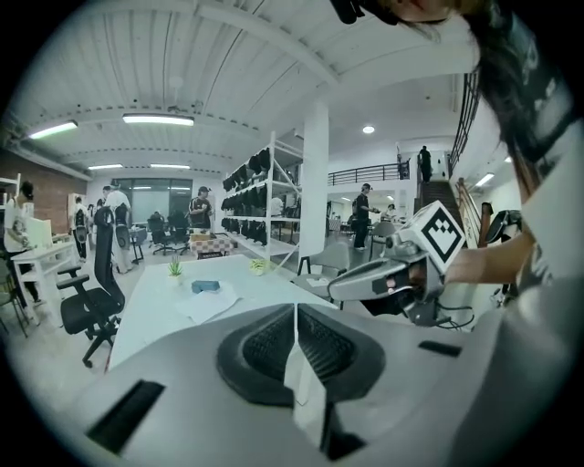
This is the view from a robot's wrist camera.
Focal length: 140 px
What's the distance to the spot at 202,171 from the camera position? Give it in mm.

Depth: 4554mm.

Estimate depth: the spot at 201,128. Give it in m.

Maybe 2.235m.

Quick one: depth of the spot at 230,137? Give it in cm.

The depth is 277.5cm.

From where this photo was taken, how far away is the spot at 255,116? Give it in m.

It's roughly 2.100m from the lens.

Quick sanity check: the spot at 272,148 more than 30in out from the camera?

Yes

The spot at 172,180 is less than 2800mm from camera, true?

No

